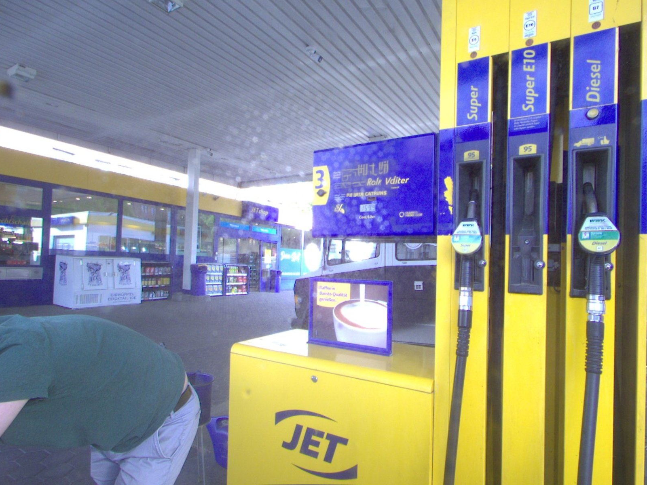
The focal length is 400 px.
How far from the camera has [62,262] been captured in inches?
370

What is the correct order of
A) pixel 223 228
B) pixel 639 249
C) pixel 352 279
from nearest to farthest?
pixel 639 249, pixel 352 279, pixel 223 228

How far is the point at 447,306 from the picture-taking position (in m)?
5.21

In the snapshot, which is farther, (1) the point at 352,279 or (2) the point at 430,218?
(1) the point at 352,279

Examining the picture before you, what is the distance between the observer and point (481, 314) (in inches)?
196

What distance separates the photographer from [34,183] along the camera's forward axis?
919cm

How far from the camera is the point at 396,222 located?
1.51 m

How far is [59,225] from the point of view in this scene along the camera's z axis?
10254mm

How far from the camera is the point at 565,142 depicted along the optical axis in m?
1.13

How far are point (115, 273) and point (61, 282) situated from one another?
119 centimetres

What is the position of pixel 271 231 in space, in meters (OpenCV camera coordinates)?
(-2.25, -0.46, 17.16)

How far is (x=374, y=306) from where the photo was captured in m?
5.73

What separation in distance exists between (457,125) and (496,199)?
0.97 feet

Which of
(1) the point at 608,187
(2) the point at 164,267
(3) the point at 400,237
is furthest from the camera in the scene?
(2) the point at 164,267

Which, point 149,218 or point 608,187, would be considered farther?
point 149,218

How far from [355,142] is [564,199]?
2.22 ft

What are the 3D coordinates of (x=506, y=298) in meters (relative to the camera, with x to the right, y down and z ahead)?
(2.15, 0.63, 4.80)

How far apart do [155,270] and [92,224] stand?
540 centimetres

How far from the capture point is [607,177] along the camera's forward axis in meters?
1.19

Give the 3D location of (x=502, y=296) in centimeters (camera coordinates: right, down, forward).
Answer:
(214, 62, 485)

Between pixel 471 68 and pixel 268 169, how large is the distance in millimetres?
14210

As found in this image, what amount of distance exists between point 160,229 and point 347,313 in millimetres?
13903

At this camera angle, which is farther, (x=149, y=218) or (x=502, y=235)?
(x=149, y=218)
